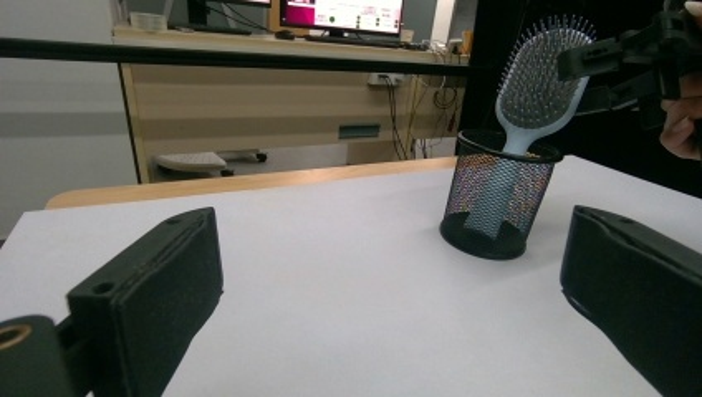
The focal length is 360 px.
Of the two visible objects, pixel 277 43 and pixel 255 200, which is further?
pixel 277 43

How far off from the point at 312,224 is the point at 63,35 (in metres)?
1.14

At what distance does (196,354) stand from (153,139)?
128.4cm

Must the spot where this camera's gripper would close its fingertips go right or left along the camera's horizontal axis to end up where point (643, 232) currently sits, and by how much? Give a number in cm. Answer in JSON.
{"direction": "right", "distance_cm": 5.1}

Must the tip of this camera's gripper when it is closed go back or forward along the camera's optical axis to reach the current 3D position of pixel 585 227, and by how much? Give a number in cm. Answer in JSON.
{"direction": "back", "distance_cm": 3.1}

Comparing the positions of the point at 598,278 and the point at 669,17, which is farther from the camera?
the point at 669,17

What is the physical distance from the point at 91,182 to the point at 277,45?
2.631ft

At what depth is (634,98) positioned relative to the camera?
318mm

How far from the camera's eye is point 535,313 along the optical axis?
262 millimetres

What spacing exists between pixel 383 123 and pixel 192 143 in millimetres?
828

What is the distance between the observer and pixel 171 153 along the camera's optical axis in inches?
52.61

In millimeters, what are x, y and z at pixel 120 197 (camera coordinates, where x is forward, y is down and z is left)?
(403, -1, 261)

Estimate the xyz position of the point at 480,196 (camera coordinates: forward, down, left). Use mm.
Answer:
(310, -2, -112)

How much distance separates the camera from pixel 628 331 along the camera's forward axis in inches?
2.84

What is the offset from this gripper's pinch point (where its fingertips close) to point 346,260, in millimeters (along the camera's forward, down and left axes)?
(188, 44, 14)

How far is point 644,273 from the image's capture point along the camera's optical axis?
0.07 metres

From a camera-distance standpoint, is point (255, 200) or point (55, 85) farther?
point (55, 85)

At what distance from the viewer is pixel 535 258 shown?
0.33 meters

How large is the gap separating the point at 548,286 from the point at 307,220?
0.22m

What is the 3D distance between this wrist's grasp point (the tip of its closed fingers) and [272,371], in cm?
13.4

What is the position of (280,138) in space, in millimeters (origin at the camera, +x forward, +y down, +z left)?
(1504, -254, 297)

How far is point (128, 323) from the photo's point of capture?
0.189ft

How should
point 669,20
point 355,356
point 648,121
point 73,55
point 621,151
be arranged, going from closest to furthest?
point 355,356 → point 669,20 → point 648,121 → point 73,55 → point 621,151

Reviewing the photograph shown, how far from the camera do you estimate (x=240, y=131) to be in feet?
4.66

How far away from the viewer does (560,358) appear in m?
0.23

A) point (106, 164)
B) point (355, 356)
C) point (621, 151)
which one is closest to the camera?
point (355, 356)

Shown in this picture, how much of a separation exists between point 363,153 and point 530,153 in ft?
5.83
